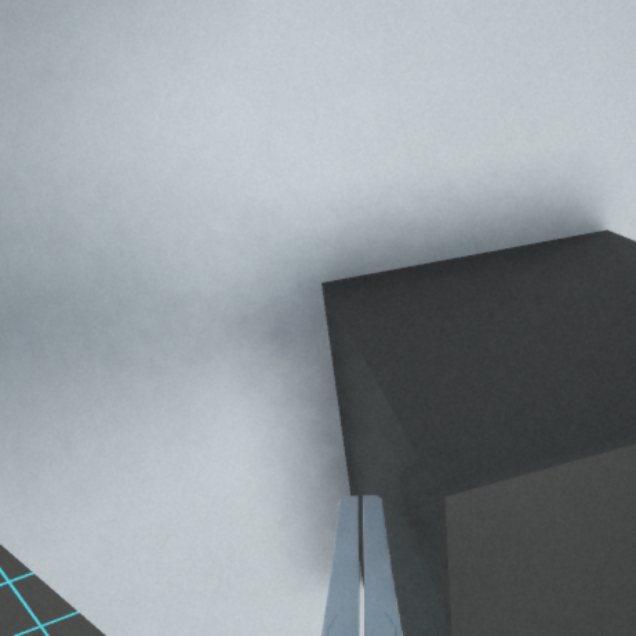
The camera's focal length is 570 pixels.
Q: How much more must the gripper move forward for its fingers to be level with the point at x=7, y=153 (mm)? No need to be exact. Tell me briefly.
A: Roughly 43 millimetres.
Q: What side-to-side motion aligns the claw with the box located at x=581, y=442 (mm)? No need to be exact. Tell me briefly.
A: 33 millimetres to the right or so.
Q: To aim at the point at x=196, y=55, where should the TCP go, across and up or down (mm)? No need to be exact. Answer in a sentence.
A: Translate 35 millimetres to the left and 79 millimetres up.
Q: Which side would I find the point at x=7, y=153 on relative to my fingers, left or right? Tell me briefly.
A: Should be left.
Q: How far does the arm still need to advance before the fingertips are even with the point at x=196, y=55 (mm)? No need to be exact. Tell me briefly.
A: Around 54 millimetres forward.
